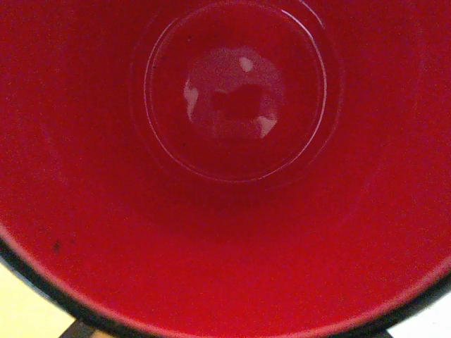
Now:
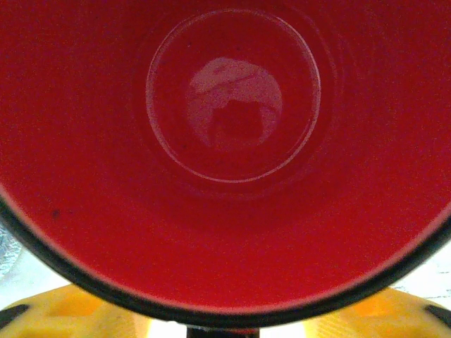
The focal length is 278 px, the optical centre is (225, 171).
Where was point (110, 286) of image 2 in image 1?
on the gripper
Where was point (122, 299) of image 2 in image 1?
on the gripper
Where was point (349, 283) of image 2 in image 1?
on the gripper
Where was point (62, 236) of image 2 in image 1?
on the gripper
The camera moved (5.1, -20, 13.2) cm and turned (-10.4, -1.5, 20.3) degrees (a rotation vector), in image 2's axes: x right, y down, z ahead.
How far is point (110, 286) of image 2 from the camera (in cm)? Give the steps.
Same point in image 1: it moves with the camera, so can't triangulate
Estimated depth ~ 4.5 cm
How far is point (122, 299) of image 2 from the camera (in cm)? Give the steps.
Same point in image 1: it moves with the camera, so can't triangulate
Estimated depth ~ 4.5 cm
